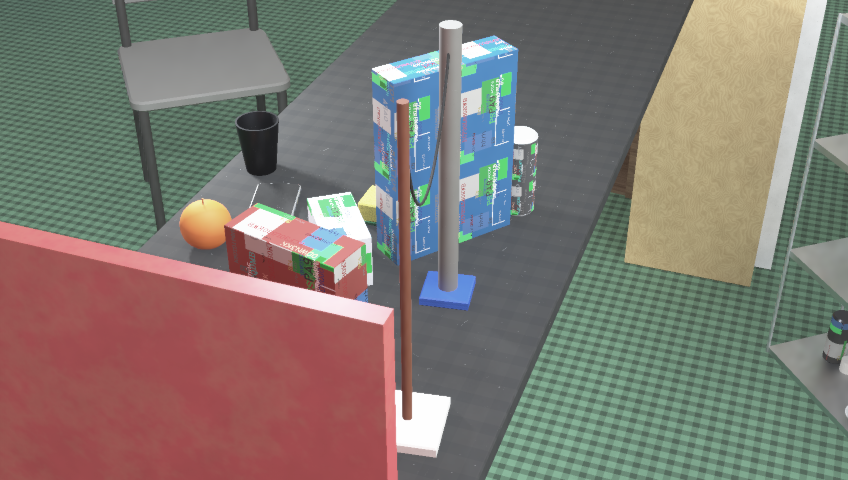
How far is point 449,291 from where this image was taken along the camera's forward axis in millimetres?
1510

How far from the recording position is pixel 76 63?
4241 mm

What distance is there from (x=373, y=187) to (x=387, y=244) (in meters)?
0.142

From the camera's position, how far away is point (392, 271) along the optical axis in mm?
1577

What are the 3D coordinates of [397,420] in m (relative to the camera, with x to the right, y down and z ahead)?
(-0.031, 0.213, 1.297)

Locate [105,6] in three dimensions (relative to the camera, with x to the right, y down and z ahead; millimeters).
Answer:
(-1369, -1004, 4728)

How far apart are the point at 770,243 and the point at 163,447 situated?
2.408 meters

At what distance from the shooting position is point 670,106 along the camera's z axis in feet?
9.215

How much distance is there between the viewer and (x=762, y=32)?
2.627 m

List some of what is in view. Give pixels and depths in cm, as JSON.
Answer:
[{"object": "can", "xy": [524, 171], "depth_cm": 164.9}, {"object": "cup", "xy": [258, 141], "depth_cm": 176.0}]

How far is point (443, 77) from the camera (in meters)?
1.335

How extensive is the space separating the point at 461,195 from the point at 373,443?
787 millimetres

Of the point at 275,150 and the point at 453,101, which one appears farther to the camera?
the point at 275,150

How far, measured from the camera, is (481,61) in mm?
1492

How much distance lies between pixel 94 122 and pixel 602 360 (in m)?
2.053

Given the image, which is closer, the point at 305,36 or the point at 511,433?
the point at 511,433

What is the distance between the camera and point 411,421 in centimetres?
129.6
